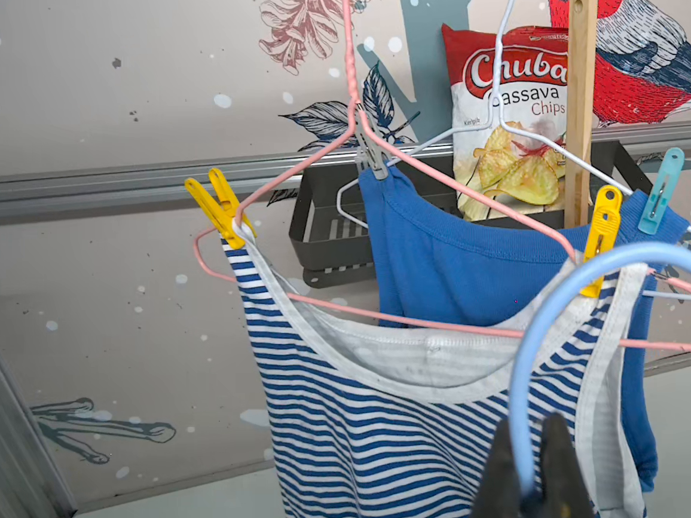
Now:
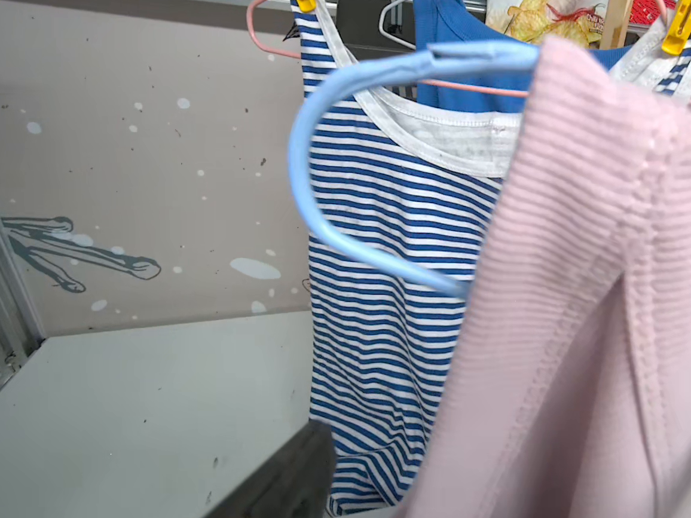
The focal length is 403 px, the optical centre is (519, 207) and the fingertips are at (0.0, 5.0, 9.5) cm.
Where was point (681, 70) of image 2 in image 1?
[602, 315]
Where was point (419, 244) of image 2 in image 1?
[369, 468]
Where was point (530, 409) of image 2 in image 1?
out of view
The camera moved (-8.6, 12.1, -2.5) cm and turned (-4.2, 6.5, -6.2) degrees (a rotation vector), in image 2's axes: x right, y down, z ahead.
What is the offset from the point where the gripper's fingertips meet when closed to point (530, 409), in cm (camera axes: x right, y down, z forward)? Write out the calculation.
Match in image 1: out of view, so can't triangulate
Estimated depth ≈ 8.6 cm
Right of the camera ≈ 0.2 cm
Down from the camera ≈ 4.0 cm
From the fingertips = (right, down, depth) - fingertips = (0.2, 4.0, 8.6) - (0.0, 5.0, 9.5) = (0.2, -1.0, -0.9) cm
Is that point where the fingertips would close? maybe
